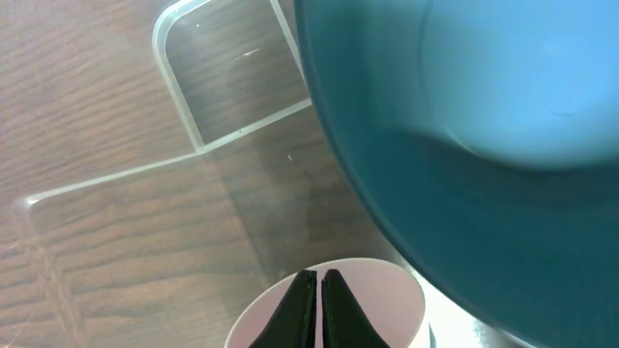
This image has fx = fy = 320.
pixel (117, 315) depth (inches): 7.6
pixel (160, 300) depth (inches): 7.4
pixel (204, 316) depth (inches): 7.2
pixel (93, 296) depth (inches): 7.6
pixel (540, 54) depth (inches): 4.7
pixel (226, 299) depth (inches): 7.1
